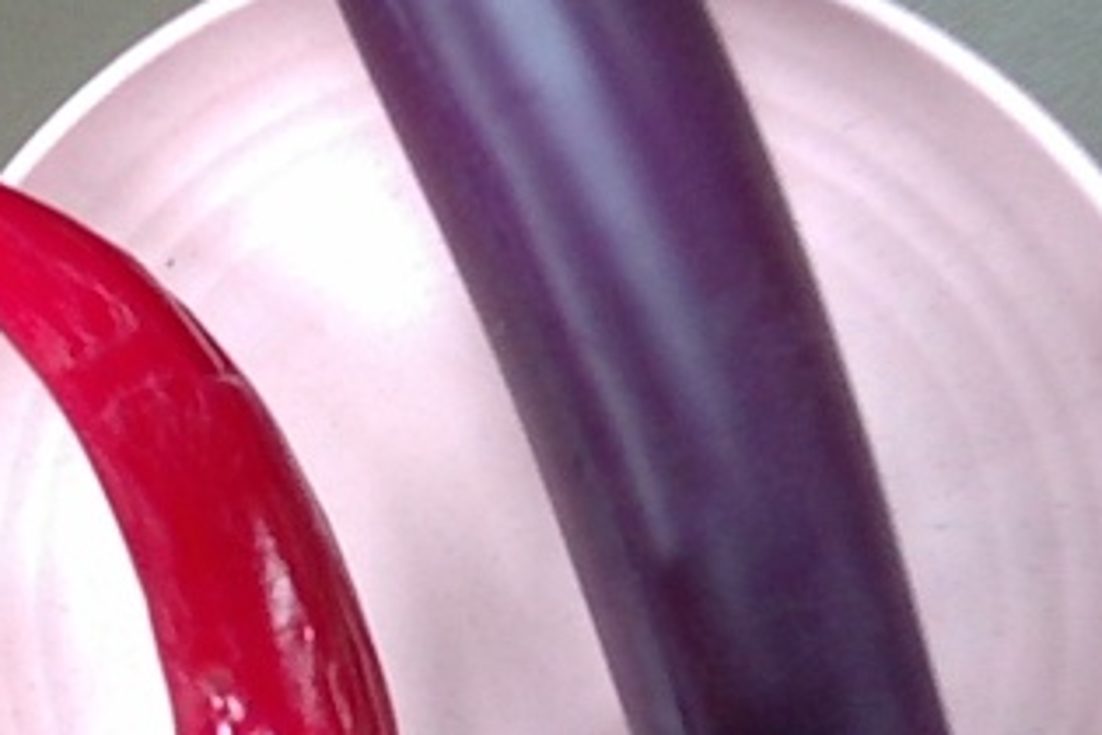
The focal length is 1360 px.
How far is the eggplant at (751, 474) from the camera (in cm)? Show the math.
True span ~ 3.4 cm
Opposite edges: (569, 543), (860, 434)
Span in pixels = sqrt((860 - 569)**2 + (543 - 434)**2) = 311 px
Distance = focal length * true span / span in pixels = 1360 * 3.4 / 311 = 14.9 cm
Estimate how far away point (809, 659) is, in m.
0.146
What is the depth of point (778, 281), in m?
0.145
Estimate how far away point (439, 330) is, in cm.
20.7
